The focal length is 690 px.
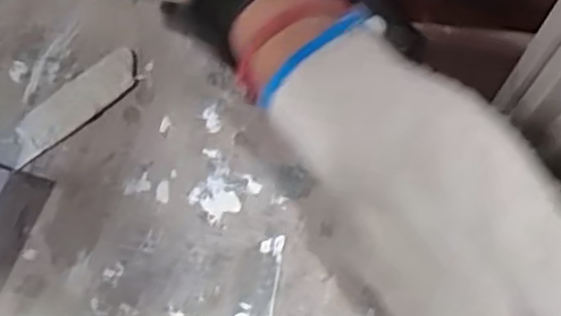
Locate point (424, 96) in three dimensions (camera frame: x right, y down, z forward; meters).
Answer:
(0.042, -0.018, 0.202)

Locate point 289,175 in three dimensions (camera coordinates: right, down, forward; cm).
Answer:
(0.4, 0.8, 30.4)

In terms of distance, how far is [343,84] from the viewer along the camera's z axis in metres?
0.21

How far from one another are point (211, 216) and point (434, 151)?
13.2cm

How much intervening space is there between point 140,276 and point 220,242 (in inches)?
1.44

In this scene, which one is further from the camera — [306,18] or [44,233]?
[44,233]

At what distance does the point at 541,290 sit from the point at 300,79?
0.10 metres

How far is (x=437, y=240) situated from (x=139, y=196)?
154mm

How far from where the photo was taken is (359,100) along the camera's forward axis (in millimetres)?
212

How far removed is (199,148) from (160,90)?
1.35 inches

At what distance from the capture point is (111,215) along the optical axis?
30.3 centimetres

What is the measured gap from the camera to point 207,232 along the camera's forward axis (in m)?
0.30

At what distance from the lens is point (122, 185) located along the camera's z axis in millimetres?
306

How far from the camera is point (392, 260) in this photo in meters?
0.21

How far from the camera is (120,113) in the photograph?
0.32 meters

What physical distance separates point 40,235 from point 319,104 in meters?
0.15

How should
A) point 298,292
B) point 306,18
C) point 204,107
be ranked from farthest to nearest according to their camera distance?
1. point 204,107
2. point 298,292
3. point 306,18

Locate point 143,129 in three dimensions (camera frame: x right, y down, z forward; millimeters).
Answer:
(-62, -13, 315)

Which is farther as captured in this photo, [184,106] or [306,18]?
[184,106]

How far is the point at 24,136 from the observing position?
0.31 metres

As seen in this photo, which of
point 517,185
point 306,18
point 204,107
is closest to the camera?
point 517,185

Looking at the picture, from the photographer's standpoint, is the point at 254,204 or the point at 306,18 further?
the point at 254,204

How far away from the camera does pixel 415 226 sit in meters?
0.20
